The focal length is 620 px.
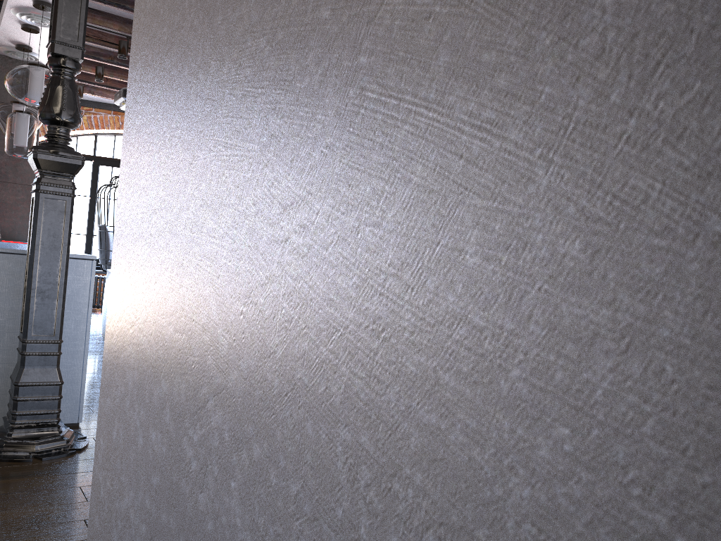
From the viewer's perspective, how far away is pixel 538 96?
0.32 m

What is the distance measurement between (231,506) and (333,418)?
210 mm

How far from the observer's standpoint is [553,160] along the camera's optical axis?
31 cm

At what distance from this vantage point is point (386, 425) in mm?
406

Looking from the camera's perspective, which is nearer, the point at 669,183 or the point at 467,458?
the point at 669,183

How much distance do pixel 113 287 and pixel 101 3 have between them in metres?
4.17

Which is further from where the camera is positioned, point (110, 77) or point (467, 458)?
point (110, 77)

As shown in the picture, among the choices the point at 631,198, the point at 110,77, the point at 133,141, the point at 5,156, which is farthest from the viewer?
the point at 110,77

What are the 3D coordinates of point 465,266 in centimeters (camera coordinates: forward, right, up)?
(36, 6, 0)

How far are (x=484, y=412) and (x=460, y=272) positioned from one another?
0.26 feet

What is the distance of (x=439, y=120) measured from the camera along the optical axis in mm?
384

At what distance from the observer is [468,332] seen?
0.35 m

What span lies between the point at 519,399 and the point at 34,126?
5008mm

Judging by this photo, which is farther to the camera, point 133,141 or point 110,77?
point 110,77

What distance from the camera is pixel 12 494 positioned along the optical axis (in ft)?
7.20

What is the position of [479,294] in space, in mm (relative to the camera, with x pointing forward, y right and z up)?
(345, 66, -11)

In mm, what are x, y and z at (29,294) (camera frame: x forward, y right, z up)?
(2626, -1391, -82)

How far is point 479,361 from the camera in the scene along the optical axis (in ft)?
1.12

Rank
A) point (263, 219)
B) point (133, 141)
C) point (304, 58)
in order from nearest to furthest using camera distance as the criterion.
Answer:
point (304, 58)
point (263, 219)
point (133, 141)

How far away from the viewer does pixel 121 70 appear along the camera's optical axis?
6.50 metres

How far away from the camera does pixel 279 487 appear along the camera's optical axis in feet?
1.71

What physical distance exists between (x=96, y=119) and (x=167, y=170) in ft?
27.0

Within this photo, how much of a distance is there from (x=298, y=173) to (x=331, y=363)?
169 millimetres
